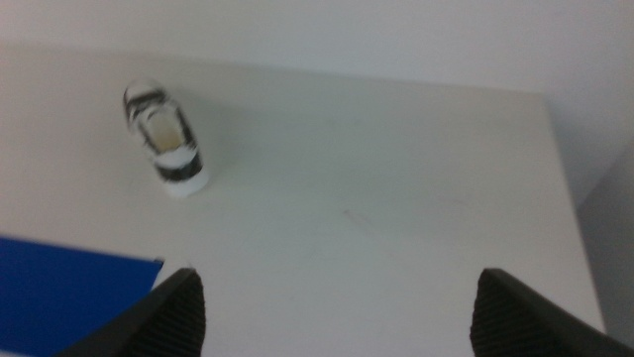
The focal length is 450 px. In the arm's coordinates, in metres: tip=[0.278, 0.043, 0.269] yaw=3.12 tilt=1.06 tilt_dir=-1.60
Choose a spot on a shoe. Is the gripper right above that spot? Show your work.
Shoe: pixel (159, 128)
Spot straight below the gripper: below the picture
Gap right in the picture: about -0.152 m
Gap up in the picture: about 0.252 m
Picture right, in the arm's axes = (cos(yaw), sin(yaw)) = (cos(3.12), sin(3.12)) = (-1.000, 0.022)
Picture up, in the arm's axes = (-sin(yaw), cos(yaw)) = (-0.022, -1.000)
Move = gap right * picture right + gap up * picture up = -0.152 * (-1.000, 0.022) + 0.252 * (-0.022, -1.000) = (0.146, -0.255) m
New position = tip + move = (0.278, 0.043) + (0.146, -0.255) = (0.424, -0.212) m
Length of the move = sqrt(0.146^2 + (-0.255)^2) = 0.294 m
Lined up (within 0.02 m)? 0.294 >= 0.02, so no
